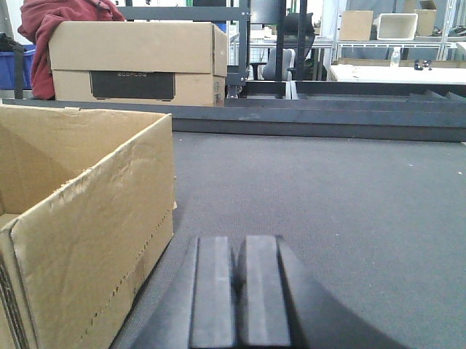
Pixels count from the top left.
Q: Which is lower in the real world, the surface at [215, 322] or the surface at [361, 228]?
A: surface at [361, 228]
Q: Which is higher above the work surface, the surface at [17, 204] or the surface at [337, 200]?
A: surface at [17, 204]
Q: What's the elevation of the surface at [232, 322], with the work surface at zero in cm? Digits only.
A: 25.9
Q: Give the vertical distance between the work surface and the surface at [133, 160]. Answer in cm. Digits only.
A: 17.5
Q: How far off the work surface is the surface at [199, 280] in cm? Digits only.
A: 25.7
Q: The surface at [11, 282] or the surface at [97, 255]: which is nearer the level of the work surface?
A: surface at [97, 255]
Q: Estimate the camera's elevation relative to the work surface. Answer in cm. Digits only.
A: 31.8
